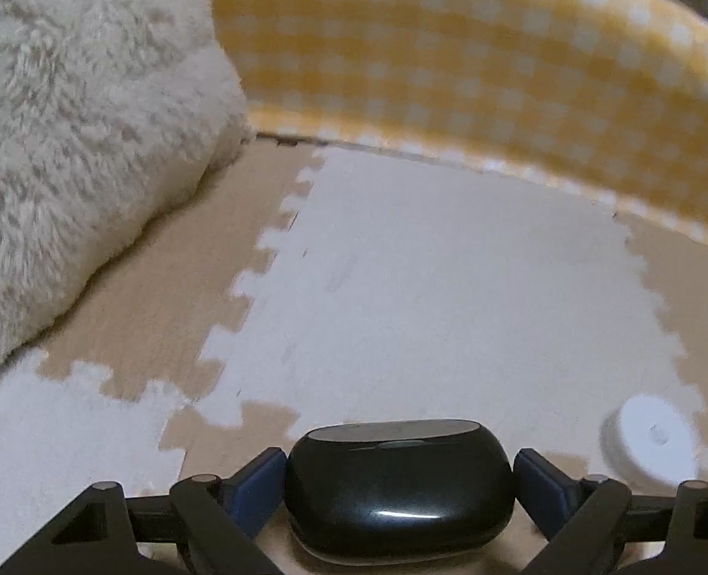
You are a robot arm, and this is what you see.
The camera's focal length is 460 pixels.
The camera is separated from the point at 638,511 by 8 centimeters.
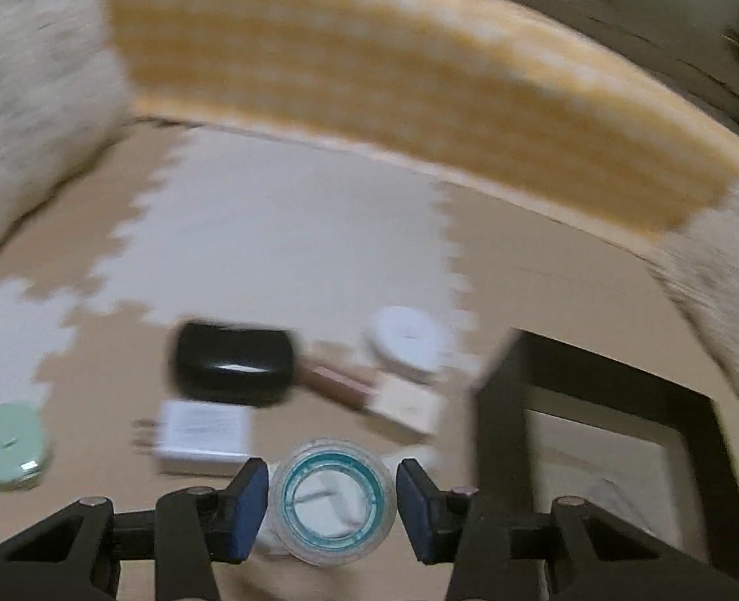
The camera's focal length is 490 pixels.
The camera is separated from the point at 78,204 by 36 centimeters.
